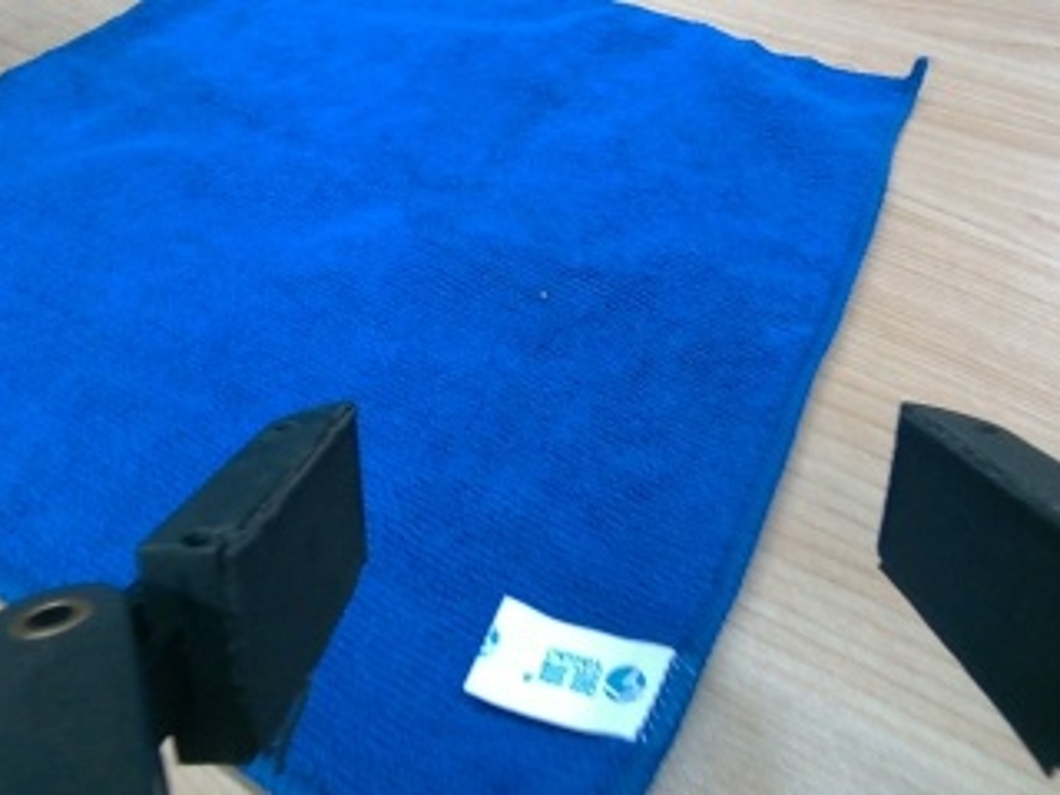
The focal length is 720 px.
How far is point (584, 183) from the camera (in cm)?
23.3
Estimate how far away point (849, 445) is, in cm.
17.7
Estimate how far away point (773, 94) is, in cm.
26.8
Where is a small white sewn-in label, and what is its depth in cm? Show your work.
Position in the image: (571, 674)
Edge pixels: (484, 645), (654, 700)
Apparent size = sqrt((654 - 484)**2 + (700 - 645)**2) = 179 px
Actual size ~ 3.5 cm
Distance = focal length * actual size / apparent size = 720 * 3.5 / 179 = 14.1 cm
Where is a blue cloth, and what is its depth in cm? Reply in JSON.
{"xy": [491, 220], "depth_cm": 22.2}
